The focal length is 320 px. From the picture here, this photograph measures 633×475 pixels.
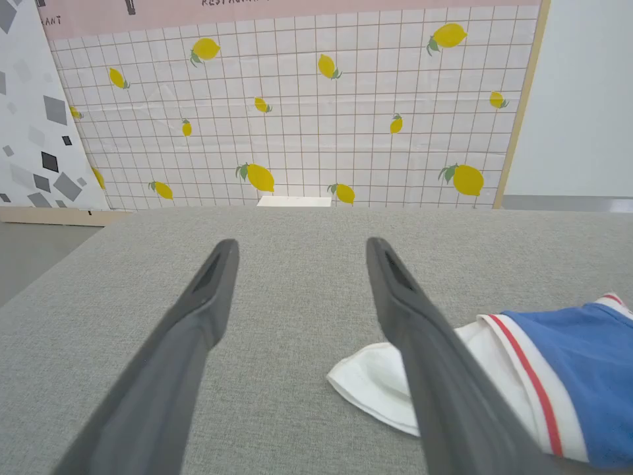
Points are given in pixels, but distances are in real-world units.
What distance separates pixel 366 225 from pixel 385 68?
0.566 metres

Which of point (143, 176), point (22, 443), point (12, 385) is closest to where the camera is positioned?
point (22, 443)

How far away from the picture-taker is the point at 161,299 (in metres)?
0.294

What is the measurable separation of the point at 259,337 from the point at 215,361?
0.123ft

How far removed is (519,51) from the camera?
74.6cm

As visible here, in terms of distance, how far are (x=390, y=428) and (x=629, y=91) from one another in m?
1.230

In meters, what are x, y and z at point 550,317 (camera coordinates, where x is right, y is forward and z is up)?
(0.172, 0.248, -0.059)

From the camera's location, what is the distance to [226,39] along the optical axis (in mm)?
774

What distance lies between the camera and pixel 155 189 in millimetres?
1038

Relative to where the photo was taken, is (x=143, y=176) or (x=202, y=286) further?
(x=143, y=176)

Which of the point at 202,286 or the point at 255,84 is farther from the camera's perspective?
the point at 255,84

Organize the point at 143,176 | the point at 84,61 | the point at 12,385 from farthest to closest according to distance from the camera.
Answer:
the point at 143,176 → the point at 84,61 → the point at 12,385

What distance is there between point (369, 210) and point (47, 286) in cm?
40.1

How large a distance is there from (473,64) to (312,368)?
0.826 meters

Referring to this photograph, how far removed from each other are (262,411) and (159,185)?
99.7cm

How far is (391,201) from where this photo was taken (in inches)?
38.24

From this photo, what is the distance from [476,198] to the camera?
0.944m

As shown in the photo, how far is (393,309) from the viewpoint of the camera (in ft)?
0.291

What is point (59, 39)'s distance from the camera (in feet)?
2.605

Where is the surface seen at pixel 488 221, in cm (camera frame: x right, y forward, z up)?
(20.8, 40.6, 2.0)

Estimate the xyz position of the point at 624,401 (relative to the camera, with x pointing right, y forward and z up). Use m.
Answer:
(0.166, 0.179, -0.089)

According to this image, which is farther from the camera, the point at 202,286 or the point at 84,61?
the point at 84,61

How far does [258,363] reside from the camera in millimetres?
236
